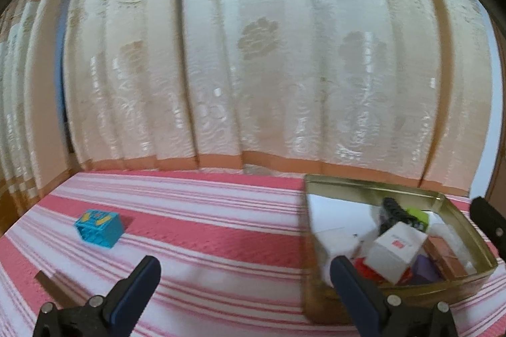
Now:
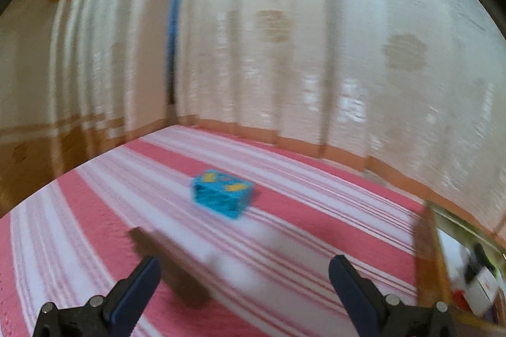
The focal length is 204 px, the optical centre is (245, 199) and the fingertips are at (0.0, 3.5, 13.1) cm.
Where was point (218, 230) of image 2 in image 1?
[98, 260]
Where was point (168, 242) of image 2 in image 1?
[64, 279]
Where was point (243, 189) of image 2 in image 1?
[109, 220]
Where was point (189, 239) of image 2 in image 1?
[78, 272]
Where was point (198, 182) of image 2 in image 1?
[78, 223]
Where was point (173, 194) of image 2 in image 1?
[68, 237]
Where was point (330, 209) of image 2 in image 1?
[197, 216]
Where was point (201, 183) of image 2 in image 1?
[80, 223]
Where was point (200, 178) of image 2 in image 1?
[80, 220]
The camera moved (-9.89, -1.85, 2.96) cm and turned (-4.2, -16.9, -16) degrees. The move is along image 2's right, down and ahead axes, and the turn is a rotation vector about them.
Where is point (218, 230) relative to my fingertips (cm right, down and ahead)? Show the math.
Match in image 1: (98, 260)
Lens distortion: too large to triangulate
Depth ≈ 21.5 cm
Right of the camera = (x − centre x) × depth ÷ focal length = (218 − 245) × 21.5 ÷ 204 = -2.8 cm
Down from the camera = (y − centre y) × depth ÷ focal length = (230 − 199) × 21.5 ÷ 204 = 3.3 cm
Offset = (right, down, depth) − fingertips = (-2.8, 3.3, 21.5) − (0.0, 3.5, 13.1) = (-2.8, -0.2, 8.4) cm
Between the fingers? no
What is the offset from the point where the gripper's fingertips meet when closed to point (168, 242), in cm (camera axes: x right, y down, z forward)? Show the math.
Match in image 1: (64, 279)
Lens distortion: too large to triangulate
Depth ≈ 19.4 cm
Right of the camera ≈ -7.7 cm
Down from the camera ≈ 4.4 cm
Offset = (right, down, depth) − fingertips = (-7.7, 4.4, 19.4) − (0.0, 3.5, 13.1) = (-7.7, 0.9, 6.3) cm
Between the fingers? no
